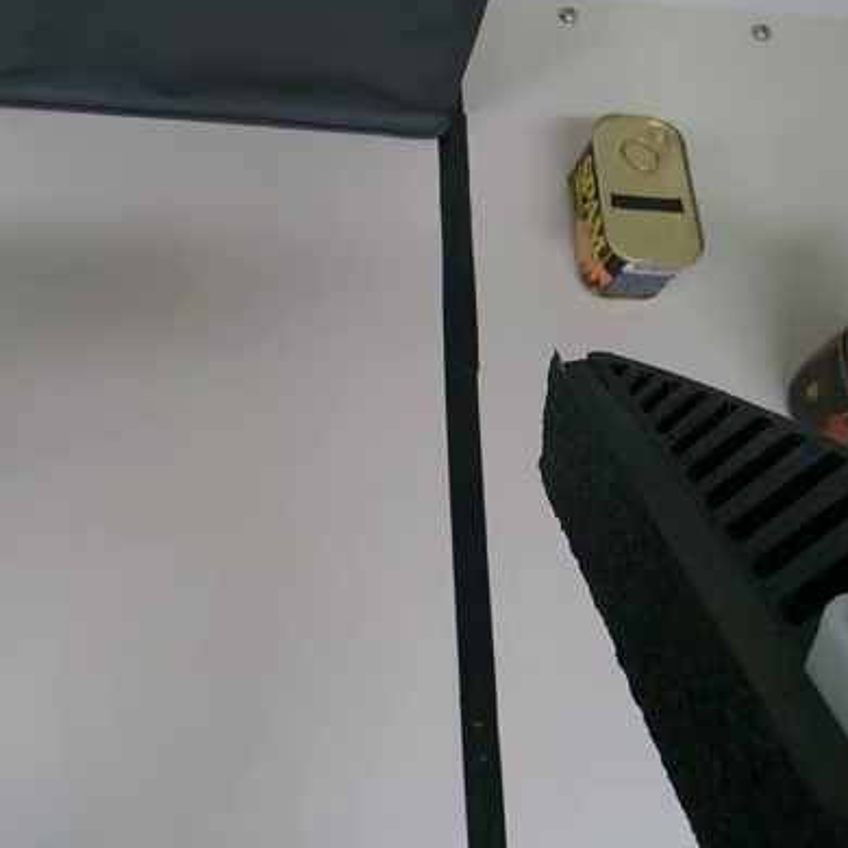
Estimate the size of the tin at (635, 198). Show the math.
True size ≈ 10.8 cm
Opposite edges: (629, 116), (643, 296)
Apparent size = √((643 - 629)² + (296 - 116)²) = 181 px
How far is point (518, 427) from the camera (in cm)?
46.2
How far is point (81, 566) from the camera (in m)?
0.416
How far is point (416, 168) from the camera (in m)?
0.531
